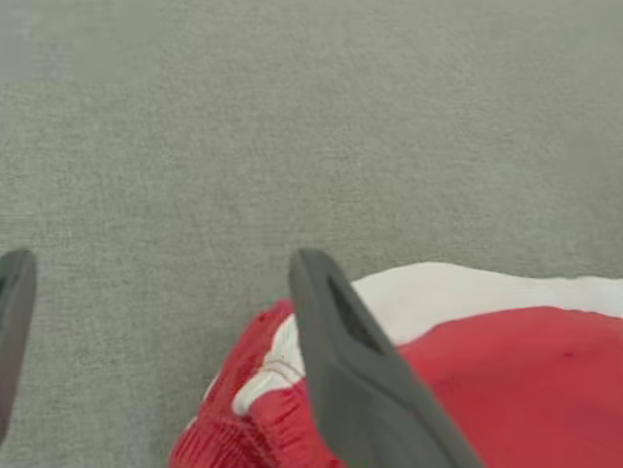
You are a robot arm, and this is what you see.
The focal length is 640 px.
### What's the distance from my viewpoint to the surface at x=241, y=161 (mm)? No need to be exact.
294mm

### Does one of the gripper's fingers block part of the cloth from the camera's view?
Yes, one of the gripper's fingers covers part of the cloth.

### From where the camera is, is the surface at x=276, y=37 the more distant one compared to the garment at x=566, y=375? Return a boolean.
True

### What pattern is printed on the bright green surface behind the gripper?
The surface is a plain grey, not bright green, and has no printed pattern.

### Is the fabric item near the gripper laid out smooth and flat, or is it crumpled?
Crumpled

